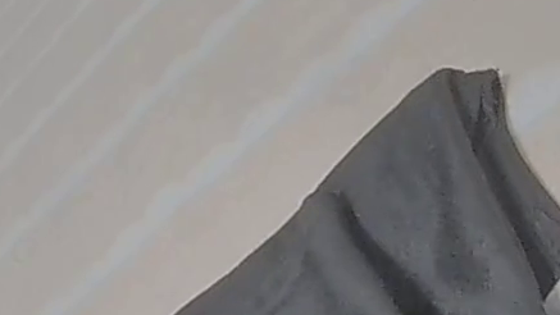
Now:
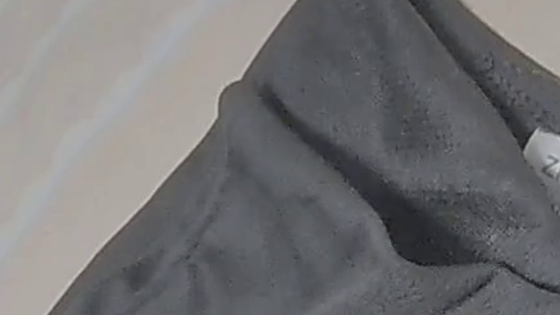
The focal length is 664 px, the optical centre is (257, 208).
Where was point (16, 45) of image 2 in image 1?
[121, 92]
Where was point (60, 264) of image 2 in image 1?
[147, 310]
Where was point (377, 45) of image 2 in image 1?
[440, 183]
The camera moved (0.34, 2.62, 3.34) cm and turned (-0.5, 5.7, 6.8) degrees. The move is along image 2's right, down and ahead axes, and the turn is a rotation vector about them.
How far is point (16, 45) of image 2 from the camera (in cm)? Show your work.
In image 1: (121, 92)
Lens distortion: too large to triangulate
Depth ≈ 32.1 cm
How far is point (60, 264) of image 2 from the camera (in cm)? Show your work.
In image 1: (147, 310)
Lens distortion: small
With the camera's turn undone = (147, 310) rotated by (0.5, -5.7, -6.8) degrees = (91, 323)
Parallax in y = 323 - 264 = 59 px
Pixels from centre = 323 - 208 = 115 px
Depth = (focal length * move down - pixels from centre * move ahead) / parallax = (664 * 2.62 - 115 * 3.34) / 59 = (1739.68 - 384.1) / 59 = 1355.58 / 59 = 23.0 cm
